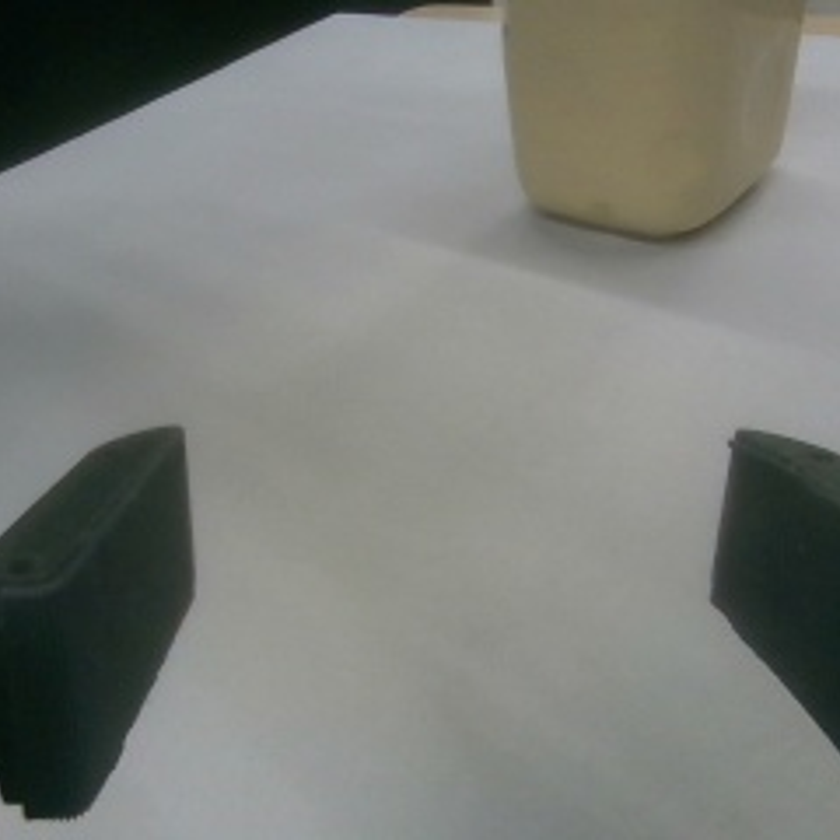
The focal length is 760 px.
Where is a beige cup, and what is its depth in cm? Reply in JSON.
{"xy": [649, 78], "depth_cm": 23.8}
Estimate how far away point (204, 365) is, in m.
0.281
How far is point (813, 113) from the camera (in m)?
0.334
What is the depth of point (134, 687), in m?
0.081
